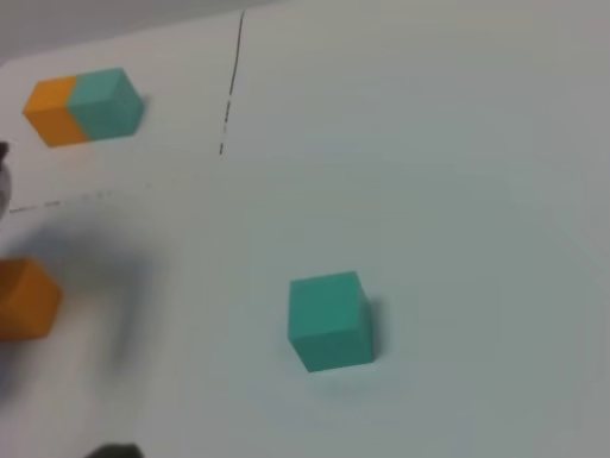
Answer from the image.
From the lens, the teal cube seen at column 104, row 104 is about 22.9 in away.
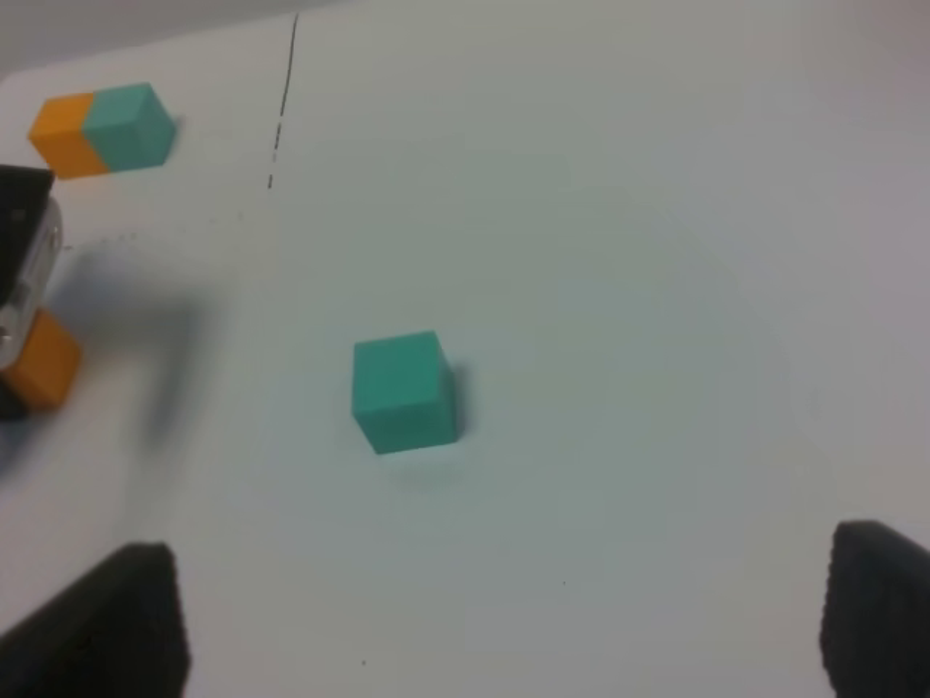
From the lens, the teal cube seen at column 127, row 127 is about 22.9 in away.
